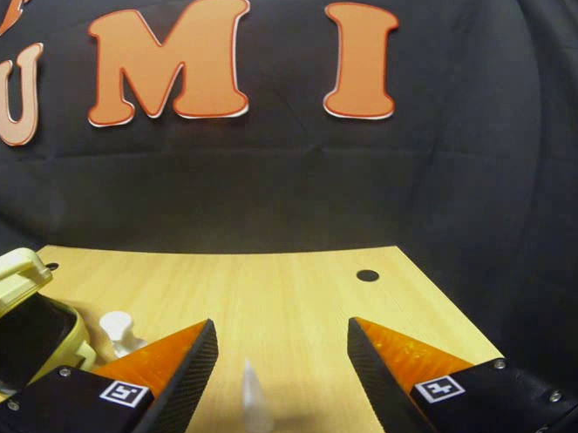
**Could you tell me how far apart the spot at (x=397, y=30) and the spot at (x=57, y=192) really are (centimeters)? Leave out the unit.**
96.3

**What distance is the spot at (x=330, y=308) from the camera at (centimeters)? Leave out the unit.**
49.9

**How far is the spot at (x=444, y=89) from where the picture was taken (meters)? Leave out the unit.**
0.532

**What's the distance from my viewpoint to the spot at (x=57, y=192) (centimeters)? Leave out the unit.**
55.9

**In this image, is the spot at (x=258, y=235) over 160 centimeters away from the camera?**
no

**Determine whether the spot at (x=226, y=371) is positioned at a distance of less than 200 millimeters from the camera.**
no

